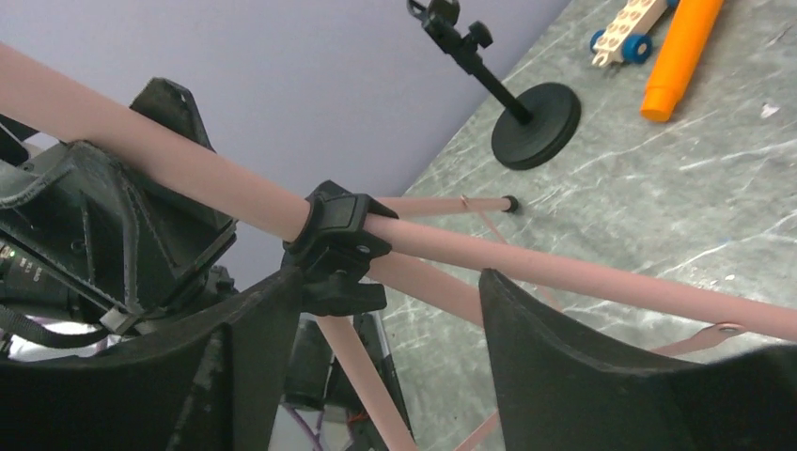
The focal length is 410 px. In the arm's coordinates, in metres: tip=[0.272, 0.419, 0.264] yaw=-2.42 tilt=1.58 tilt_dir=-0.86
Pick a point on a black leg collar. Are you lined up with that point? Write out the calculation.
Black leg collar: at (338, 235)
Spot straight below the gripper: (664, 413)
Offset right in the picture ≈ -0.009 m
Offset up in the picture ≈ 0.014 m
Picture right, in the arm's axes = (cos(yaw), sin(yaw)) = (cos(-2.42), sin(-2.42)) = (-0.751, -0.661)
Picture up, in the arm's axes = (-sin(yaw), cos(yaw)) = (0.661, -0.751)
Move = offset right × picture right + offset up × picture up = -0.009 × (-0.751, -0.661) + 0.014 × (0.661, -0.751) = (0.016, -0.005) m
Target = tip + move = (0.272, 0.419) + (0.016, -0.005) = (0.288, 0.414) m
Distance to move = √(0.016² + (-0.005)²) = 0.017 m
Lined up (within 0.02 m)? 0.017 < 0.02, so yes
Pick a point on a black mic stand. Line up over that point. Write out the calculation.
Black mic stand: at (536, 113)
Spot straight below the gripper: (664, 413)
Offset right in the picture ≈ -0.005 m
Offset up in the picture ≈ 0.328 m
Picture right, in the arm's axes = (cos(yaw), sin(yaw)) = (cos(-2.42), sin(-2.42)) = (-0.751, -0.661)
Picture up, in the arm's axes = (-sin(yaw), cos(yaw)) = (0.661, -0.751)
Move = offset right × picture right + offset up × picture up = -0.005 × (-0.751, -0.661) + 0.328 × (0.661, -0.751) = (0.221, -0.243) m
Target = tip + move = (0.272, 0.419) + (0.221, -0.243) = (0.493, 0.176) m
Distance to move = √(0.221² + (-0.243)²) = 0.328 m
Already lined up (within 0.02 m)? 0.328 ≥ 0.02, so no
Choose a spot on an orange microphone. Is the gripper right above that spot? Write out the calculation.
Orange microphone: at (681, 56)
Spot straight below the gripper: (664, 413)
Offset right in the picture ≈ 0.133 m
Offset up in the picture ≈ 0.260 m
Picture right, in the arm's axes = (cos(yaw), sin(yaw)) = (cos(-2.42), sin(-2.42)) = (-0.751, -0.661)
Picture up, in the arm's axes = (-sin(yaw), cos(yaw)) = (0.661, -0.751)
Move = offset right × picture right + offset up × picture up = 0.133 × (-0.751, -0.661) + 0.260 × (0.661, -0.751) = (0.072, -0.283) m
Target = tip + move = (0.272, 0.419) + (0.072, -0.283) = (0.344, 0.136) m
Distance to move = √(0.072² + (-0.283)²) = 0.292 m
Lined up (within 0.02 m)? 0.292 ≥ 0.02, so no
